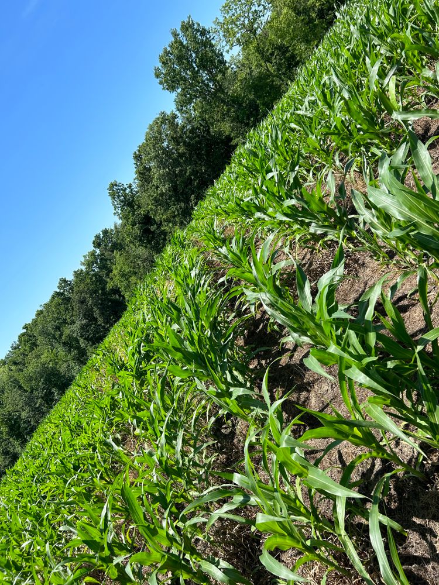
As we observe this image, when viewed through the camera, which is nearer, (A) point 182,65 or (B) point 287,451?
(B) point 287,451

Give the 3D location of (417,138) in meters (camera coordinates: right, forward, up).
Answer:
(0.78, 1.38, 0.60)

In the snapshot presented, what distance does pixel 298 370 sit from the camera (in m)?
2.17

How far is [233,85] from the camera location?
31.8 m

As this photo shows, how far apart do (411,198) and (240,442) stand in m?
1.72

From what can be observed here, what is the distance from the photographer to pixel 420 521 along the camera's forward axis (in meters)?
1.18

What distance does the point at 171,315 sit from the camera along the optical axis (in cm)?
272

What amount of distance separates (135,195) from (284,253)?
3776 cm

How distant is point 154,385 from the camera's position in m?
2.57

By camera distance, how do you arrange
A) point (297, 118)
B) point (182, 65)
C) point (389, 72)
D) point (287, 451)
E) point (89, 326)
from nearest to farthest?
point (287, 451)
point (389, 72)
point (297, 118)
point (182, 65)
point (89, 326)

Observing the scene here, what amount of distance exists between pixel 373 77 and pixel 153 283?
4.68 metres

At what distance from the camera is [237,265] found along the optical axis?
2807 mm

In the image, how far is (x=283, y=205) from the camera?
228 centimetres

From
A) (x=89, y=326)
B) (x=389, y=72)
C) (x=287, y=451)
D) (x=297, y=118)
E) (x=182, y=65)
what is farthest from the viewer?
(x=89, y=326)

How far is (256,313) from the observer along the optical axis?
9.46 feet

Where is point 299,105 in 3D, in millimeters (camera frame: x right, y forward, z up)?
(881, 3881, 2062)

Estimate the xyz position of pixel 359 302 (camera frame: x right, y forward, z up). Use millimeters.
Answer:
(557, 1397, -38)

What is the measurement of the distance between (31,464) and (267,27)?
110ft

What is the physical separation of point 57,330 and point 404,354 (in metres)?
55.8

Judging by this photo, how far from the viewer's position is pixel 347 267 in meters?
2.36

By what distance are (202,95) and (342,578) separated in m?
36.2

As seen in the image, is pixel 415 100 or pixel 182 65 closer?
pixel 415 100

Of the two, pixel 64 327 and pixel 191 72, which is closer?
pixel 191 72
